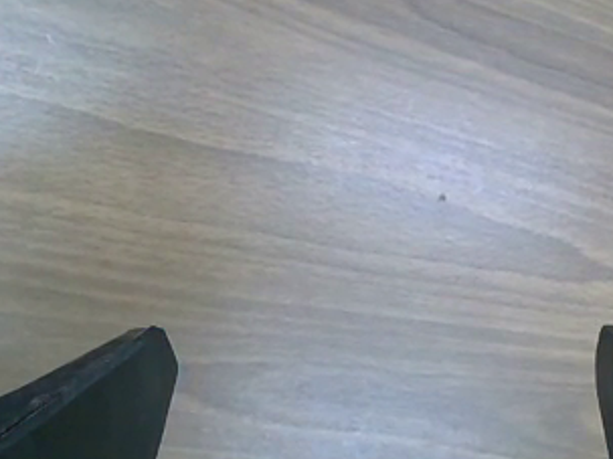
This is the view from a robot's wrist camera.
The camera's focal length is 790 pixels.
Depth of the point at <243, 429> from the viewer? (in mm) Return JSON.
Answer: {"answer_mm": 284}
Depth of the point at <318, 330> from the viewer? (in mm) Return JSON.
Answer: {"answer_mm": 288}
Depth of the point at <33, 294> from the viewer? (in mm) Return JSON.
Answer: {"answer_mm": 262}
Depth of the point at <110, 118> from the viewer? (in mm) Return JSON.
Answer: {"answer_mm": 263}
